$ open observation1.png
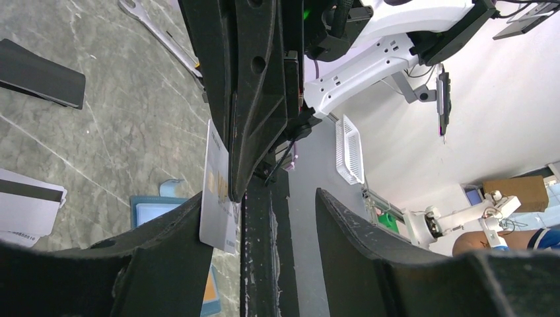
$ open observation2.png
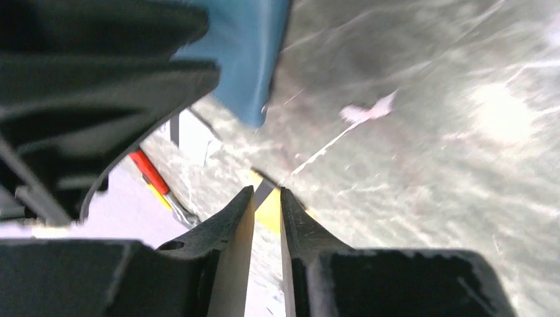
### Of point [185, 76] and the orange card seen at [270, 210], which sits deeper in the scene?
orange card seen at [270, 210]

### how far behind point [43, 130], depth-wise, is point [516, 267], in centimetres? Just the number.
5

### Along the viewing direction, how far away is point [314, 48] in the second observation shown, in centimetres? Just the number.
14

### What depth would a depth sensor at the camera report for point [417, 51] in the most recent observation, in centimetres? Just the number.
11

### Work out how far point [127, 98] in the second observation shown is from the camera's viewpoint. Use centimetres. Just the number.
11

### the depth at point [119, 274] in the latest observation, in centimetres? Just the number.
3

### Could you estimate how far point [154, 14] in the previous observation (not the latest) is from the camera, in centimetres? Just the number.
55

